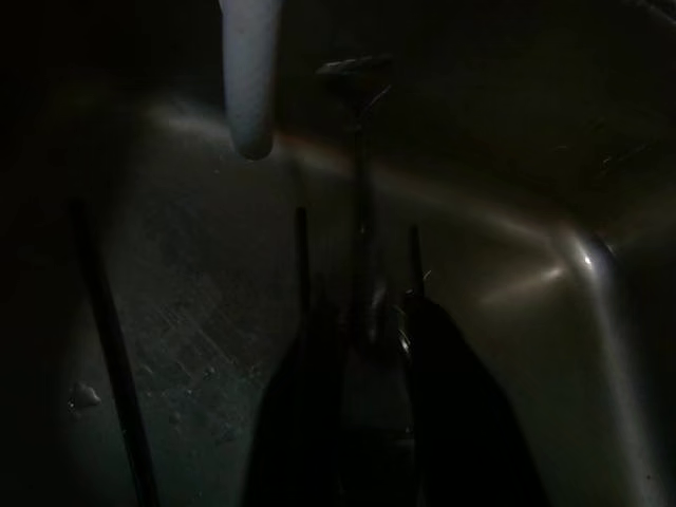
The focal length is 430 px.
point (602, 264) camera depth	37.0 centimetres
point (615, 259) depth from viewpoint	36.2 centimetres
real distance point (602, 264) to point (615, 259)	1.1 centimetres
